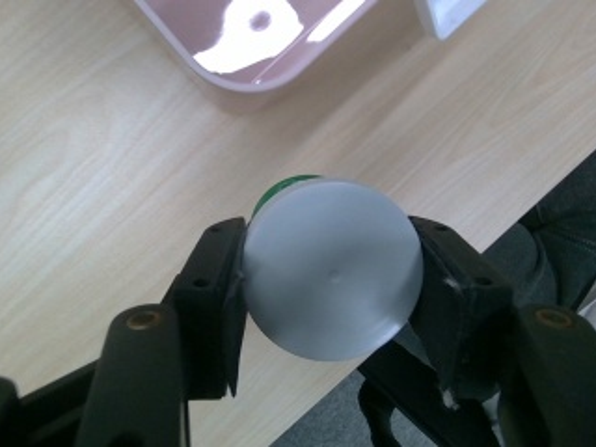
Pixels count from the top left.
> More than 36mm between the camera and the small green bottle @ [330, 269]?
Yes.
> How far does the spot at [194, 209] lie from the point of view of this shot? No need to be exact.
Around 260mm.
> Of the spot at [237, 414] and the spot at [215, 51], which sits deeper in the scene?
The spot at [237, 414].
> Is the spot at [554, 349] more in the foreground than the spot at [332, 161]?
Yes.
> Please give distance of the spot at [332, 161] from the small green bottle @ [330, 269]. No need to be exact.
Around 190mm.
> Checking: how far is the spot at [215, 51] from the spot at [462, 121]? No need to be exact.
Around 173mm.
